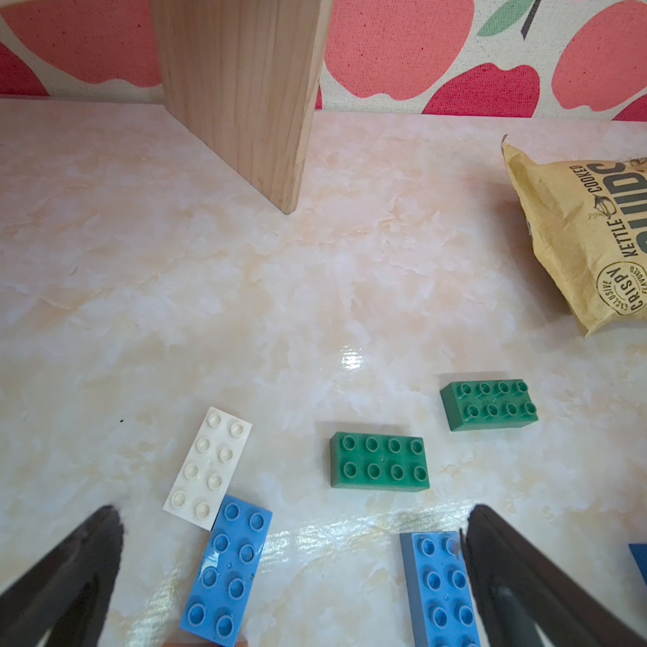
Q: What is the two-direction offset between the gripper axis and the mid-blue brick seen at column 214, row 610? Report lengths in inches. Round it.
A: 2 left / 5 down
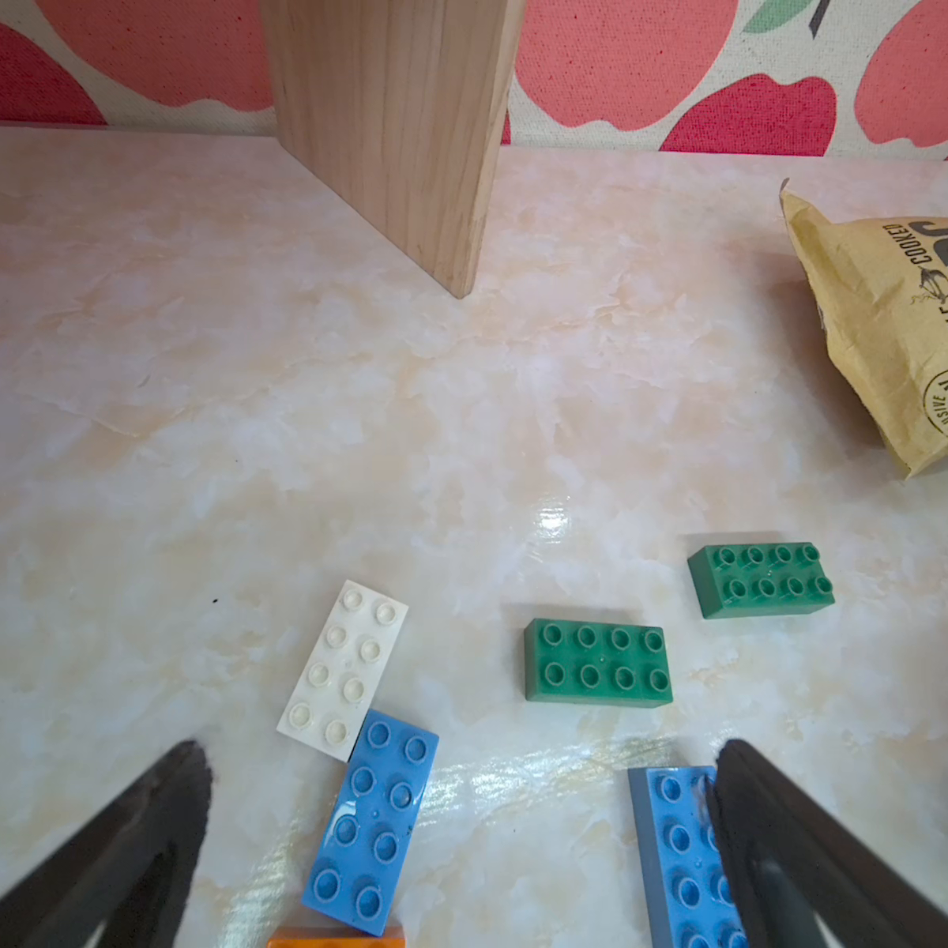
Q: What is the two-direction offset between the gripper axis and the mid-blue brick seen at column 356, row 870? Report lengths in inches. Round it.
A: 2 left / 5 down
